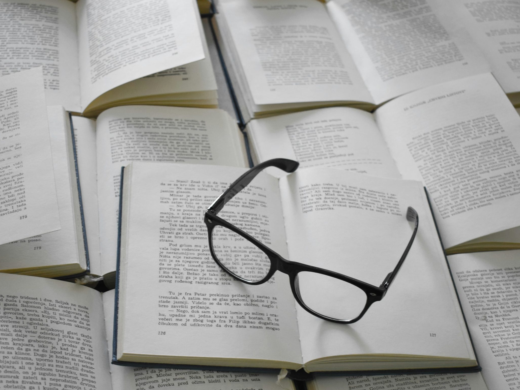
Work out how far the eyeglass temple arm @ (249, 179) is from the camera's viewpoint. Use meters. The eyeglass temple arm @ (249, 179) sits about 0.492 m away.
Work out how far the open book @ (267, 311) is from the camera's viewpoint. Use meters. The open book @ (267, 311) sits about 0.446 m away.
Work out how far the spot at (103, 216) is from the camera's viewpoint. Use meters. The spot at (103, 216) sits about 0.490 m away.
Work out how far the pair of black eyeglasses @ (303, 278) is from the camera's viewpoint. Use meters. The pair of black eyeglasses @ (303, 278) sits about 0.467 m away.
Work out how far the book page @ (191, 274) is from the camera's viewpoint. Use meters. The book page @ (191, 274) sits about 0.448 m away.
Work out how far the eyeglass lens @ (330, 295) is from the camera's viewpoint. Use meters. The eyeglass lens @ (330, 295) sits about 0.454 m away.
